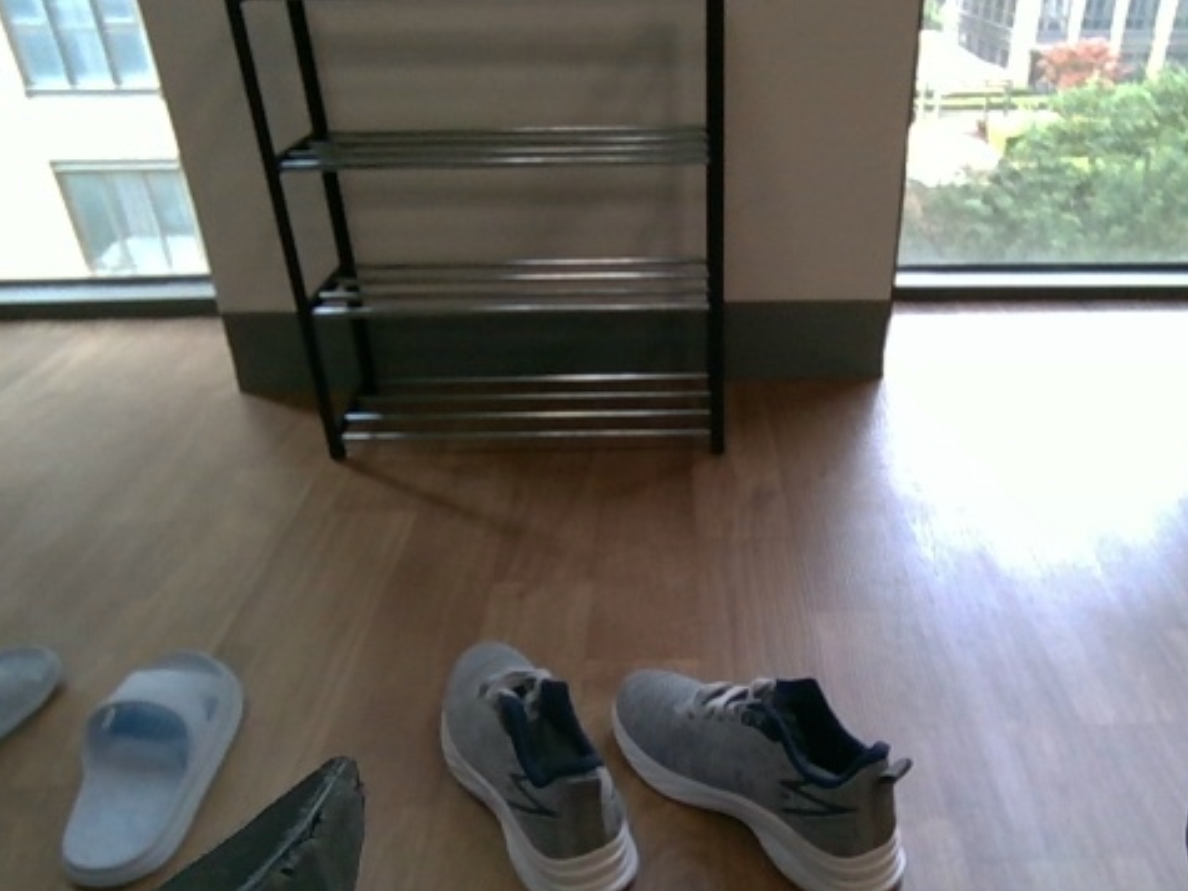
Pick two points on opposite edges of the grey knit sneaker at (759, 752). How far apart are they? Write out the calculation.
Physical span: about 25.1 cm
Edges: (643, 672), (902, 850)
Span in pixels = sqrt((902 - 643)^2 + (850 - 672)^2) = 314 px
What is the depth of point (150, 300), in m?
1.754
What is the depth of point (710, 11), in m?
1.091
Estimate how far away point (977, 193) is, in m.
1.796
